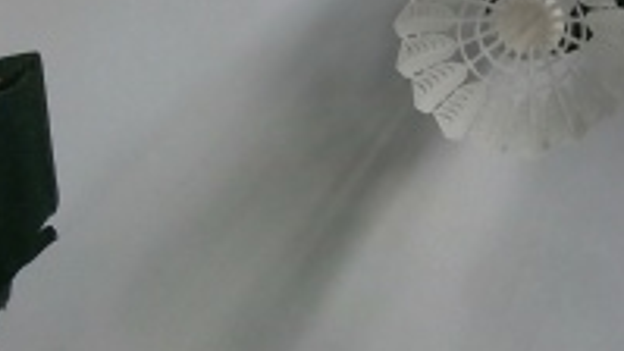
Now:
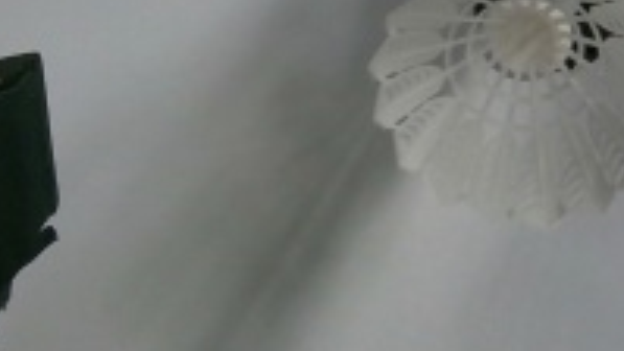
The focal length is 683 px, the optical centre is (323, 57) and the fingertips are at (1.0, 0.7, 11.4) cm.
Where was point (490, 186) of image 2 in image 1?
[490, 130]
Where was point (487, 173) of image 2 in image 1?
[488, 122]
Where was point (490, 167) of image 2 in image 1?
[490, 117]
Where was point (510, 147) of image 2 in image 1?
[508, 104]
